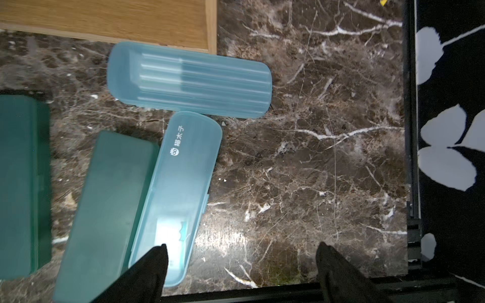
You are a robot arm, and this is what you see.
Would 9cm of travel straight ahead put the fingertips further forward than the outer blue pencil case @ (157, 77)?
No
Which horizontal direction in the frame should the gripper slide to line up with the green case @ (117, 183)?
Left
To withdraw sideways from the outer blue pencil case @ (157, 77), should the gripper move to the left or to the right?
Right
